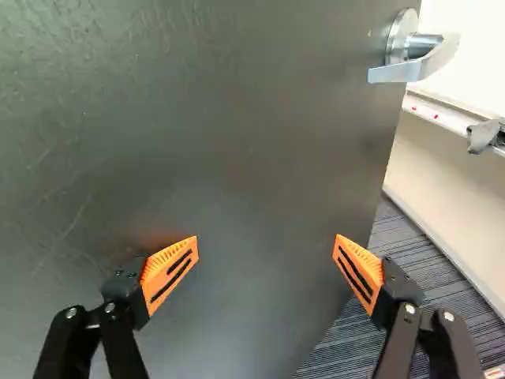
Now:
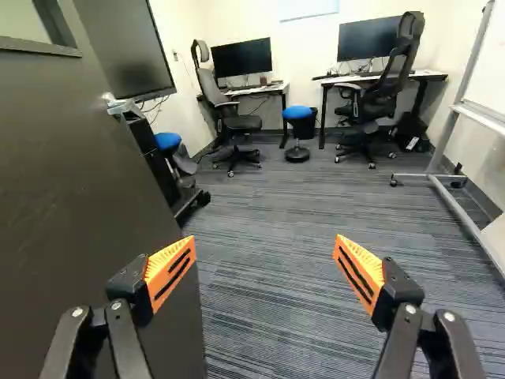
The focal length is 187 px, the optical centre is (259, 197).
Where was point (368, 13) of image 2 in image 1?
out of view
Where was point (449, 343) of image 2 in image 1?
on the gripper
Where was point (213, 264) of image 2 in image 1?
hidden
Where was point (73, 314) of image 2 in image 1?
on the gripper
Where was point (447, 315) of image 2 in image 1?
on the gripper
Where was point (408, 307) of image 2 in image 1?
on the gripper
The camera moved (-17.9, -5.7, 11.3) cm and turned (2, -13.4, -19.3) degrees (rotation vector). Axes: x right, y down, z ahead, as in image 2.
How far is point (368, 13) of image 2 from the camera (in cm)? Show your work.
In image 1: out of view, so can't triangulate
Estimated depth ≈ 210.1 cm
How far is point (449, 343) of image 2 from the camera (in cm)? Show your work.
In image 1: it moves with the camera, so can't triangulate
Estimated depth ≈ 8.3 cm
